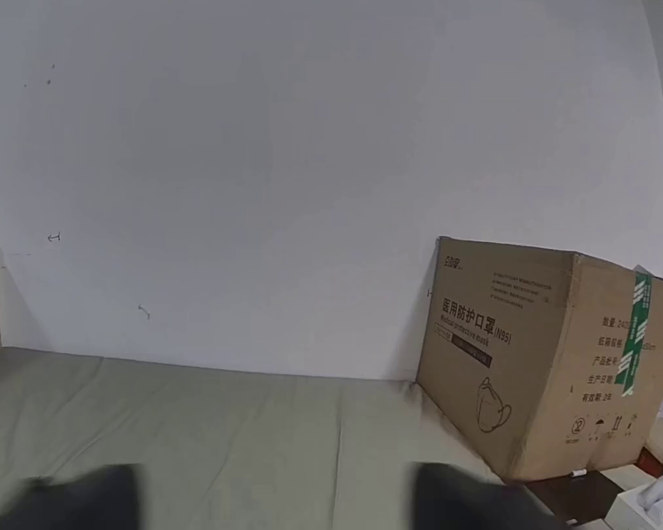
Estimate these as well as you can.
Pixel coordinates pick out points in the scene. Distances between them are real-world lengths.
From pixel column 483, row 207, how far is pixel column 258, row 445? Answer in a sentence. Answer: The direct distance between pixel column 483, row 207 and pixel column 258, row 445 works out to 1.026 metres.
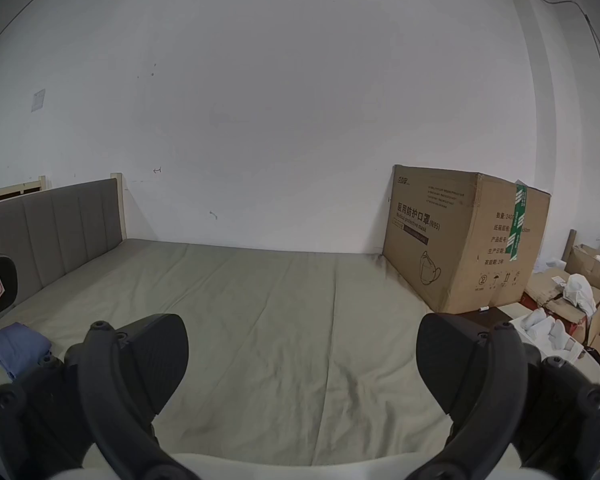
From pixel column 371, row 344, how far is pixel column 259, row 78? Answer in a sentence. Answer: The direct distance between pixel column 371, row 344 and pixel column 259, row 78 works out to 1.194 metres.
